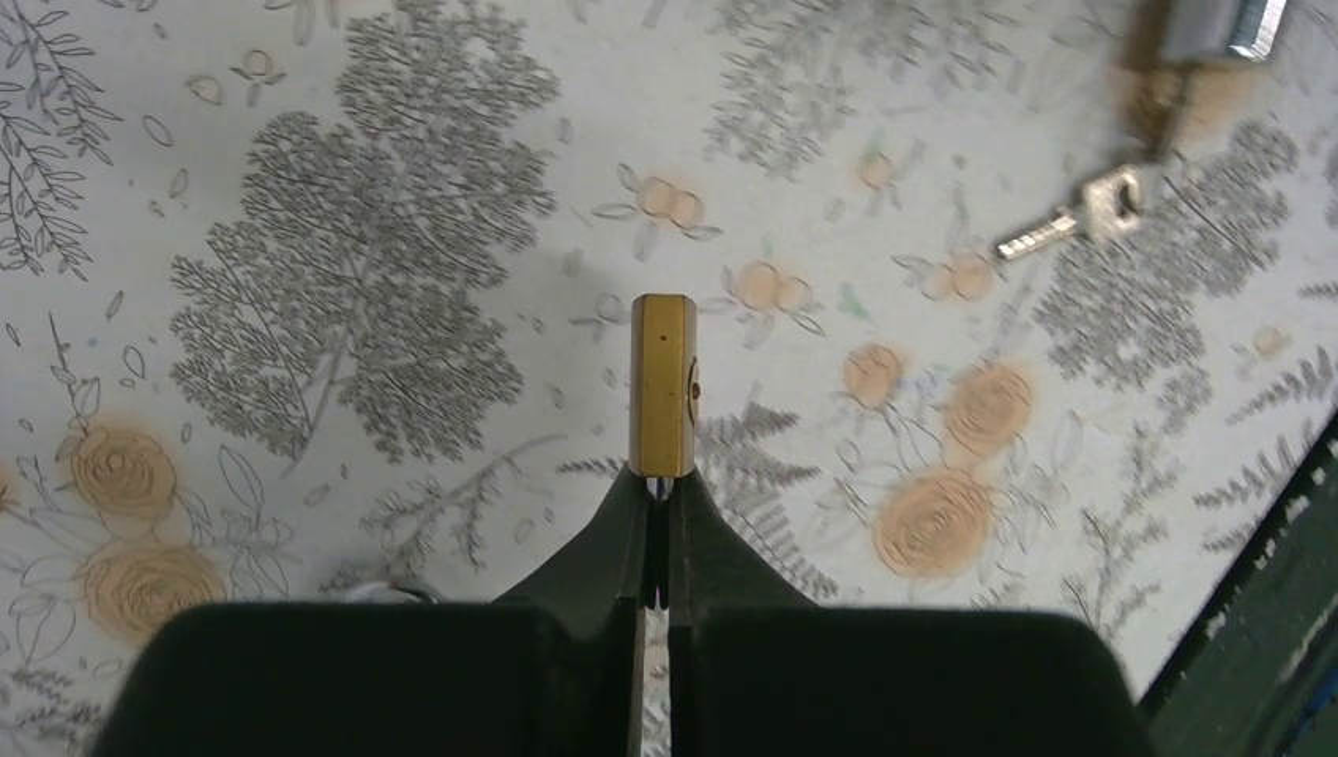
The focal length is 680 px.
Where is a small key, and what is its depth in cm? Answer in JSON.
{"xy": [1108, 213], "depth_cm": 18.6}
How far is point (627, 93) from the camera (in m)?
0.17
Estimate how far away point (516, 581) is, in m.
0.21
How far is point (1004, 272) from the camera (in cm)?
19.2
